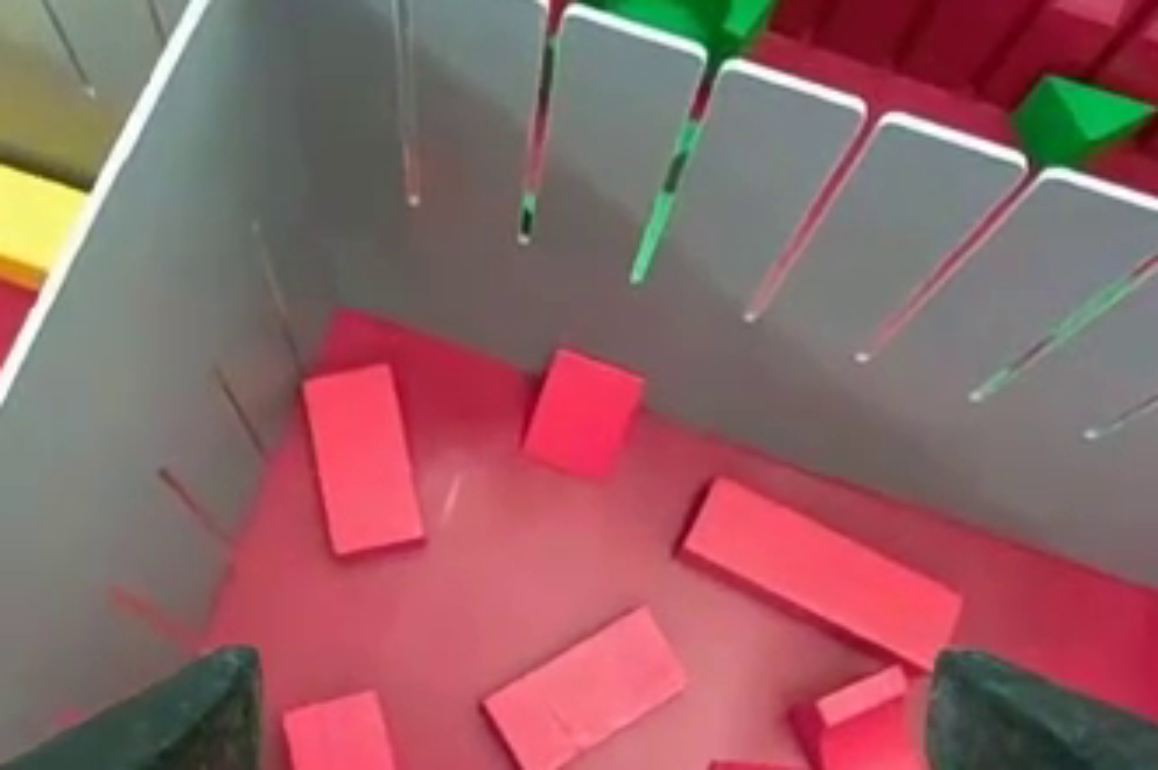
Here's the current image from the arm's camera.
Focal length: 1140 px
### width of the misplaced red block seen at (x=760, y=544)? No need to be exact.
3cm

